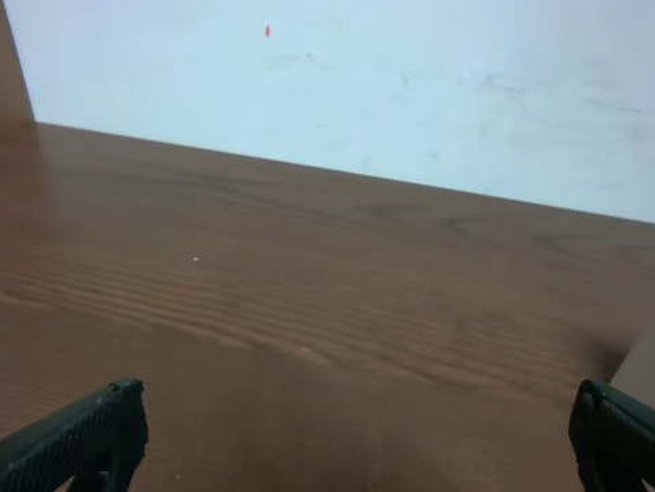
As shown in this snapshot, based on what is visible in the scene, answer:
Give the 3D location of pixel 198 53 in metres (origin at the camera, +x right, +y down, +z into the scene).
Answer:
(-0.161, -0.243, 0.570)

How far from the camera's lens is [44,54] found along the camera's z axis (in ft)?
2.026

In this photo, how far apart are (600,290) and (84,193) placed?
0.557m

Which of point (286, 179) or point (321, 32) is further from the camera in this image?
point (286, 179)

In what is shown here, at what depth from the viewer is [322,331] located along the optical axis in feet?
1.156

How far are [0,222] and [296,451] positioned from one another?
37.7 centimetres

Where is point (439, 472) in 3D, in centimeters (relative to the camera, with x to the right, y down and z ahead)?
(6.7, 13.4, 26.0)

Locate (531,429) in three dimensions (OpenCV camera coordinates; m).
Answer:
(0.136, 0.122, 0.289)

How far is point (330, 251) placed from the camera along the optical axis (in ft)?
1.474

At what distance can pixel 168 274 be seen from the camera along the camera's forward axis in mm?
398

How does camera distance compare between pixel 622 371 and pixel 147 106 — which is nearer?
pixel 622 371

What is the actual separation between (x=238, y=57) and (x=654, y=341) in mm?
523

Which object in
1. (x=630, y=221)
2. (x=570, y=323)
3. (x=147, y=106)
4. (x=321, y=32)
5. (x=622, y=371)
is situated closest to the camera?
(x=622, y=371)

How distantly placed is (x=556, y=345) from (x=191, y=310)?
0.299 meters

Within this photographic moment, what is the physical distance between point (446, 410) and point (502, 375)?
6.0 cm

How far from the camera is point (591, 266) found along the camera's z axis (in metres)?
0.466

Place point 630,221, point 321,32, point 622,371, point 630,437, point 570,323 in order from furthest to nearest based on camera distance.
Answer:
point 630,221
point 321,32
point 570,323
point 622,371
point 630,437

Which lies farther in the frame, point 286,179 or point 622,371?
point 286,179

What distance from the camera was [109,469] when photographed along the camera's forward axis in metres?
0.086

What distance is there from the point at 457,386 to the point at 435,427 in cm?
4.2

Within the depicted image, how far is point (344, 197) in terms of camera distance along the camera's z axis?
21.79 inches

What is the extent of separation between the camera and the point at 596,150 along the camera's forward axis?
52.6 centimetres

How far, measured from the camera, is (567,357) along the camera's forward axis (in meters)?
0.347
